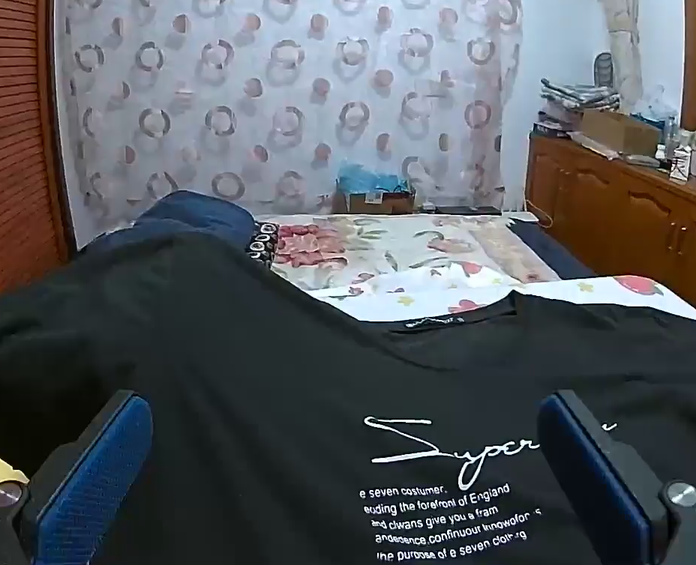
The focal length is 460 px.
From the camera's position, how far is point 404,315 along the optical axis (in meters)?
0.446

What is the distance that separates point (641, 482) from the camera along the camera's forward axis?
71mm

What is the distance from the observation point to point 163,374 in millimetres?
231

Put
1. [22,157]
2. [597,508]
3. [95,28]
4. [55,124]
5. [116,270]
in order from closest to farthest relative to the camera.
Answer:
1. [597,508]
2. [116,270]
3. [22,157]
4. [55,124]
5. [95,28]

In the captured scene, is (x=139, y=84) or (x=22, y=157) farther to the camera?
(x=139, y=84)

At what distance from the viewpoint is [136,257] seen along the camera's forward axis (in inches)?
12.08

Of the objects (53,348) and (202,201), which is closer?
(53,348)

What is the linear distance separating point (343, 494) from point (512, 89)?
2273 millimetres

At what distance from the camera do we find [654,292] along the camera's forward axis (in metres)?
0.496

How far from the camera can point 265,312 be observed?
0.329 meters

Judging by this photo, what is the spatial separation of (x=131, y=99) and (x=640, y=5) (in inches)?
96.98

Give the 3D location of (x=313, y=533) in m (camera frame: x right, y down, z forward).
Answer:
(-0.017, 0.126, 0.209)

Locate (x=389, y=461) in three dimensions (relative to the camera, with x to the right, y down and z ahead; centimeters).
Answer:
(2.5, 10.8, 26.4)

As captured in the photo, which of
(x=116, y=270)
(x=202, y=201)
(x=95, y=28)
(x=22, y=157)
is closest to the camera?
(x=116, y=270)

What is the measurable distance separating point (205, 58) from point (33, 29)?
3.430 feet

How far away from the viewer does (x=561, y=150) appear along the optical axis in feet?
6.391

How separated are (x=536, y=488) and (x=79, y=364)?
27.5cm

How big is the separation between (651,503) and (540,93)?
2435mm

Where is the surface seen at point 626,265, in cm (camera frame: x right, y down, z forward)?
(110.2, -6.0, 160.1)

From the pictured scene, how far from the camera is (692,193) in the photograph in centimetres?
121.3

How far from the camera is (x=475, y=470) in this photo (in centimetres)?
26.5

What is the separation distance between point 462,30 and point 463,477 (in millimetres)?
2154

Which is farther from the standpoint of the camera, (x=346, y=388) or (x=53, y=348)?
(x=346, y=388)
